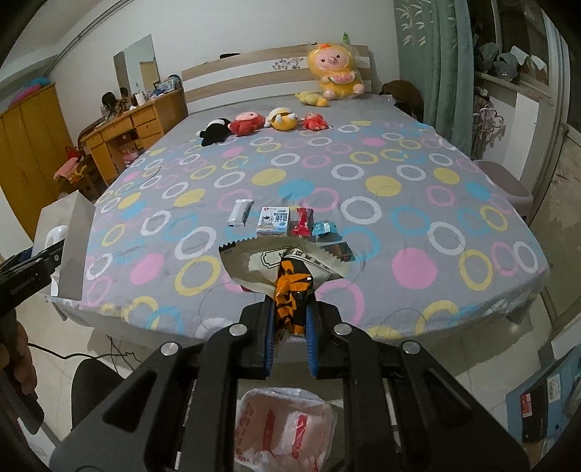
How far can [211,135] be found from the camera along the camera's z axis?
3.458ft

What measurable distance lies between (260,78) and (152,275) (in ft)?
6.317

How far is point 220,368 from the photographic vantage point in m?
0.056

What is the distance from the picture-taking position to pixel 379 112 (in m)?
1.194

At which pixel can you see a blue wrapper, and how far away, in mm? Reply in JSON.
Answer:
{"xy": [324, 229], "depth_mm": 459}

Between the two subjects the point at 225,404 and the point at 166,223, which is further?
the point at 166,223

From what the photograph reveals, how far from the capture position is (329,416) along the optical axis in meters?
0.379

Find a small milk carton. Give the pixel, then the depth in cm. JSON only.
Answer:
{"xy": [273, 220], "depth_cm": 47.7}

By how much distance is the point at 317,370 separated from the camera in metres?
0.062

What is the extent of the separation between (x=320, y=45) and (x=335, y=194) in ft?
5.210

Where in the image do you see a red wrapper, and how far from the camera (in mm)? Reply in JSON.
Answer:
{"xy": [302, 222], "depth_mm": 475}

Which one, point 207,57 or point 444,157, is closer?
point 444,157

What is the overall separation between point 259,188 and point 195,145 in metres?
0.708

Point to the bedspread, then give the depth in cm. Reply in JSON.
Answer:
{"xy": [363, 218], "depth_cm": 51.1}

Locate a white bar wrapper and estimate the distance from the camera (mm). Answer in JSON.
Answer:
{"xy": [240, 212], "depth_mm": 552}

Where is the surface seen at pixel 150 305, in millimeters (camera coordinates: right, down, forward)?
(-297, 152, 390)

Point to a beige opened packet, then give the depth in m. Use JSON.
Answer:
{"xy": [254, 261], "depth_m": 0.118}

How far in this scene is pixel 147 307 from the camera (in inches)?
15.22

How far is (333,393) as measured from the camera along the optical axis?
58.5cm

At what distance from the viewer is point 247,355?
0.217 ft

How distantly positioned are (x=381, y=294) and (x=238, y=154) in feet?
2.538

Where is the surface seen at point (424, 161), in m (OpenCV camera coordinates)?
(0.494, -0.263, 0.686)

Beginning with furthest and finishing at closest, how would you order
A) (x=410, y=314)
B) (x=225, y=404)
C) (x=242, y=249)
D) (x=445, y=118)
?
(x=445, y=118), (x=410, y=314), (x=242, y=249), (x=225, y=404)
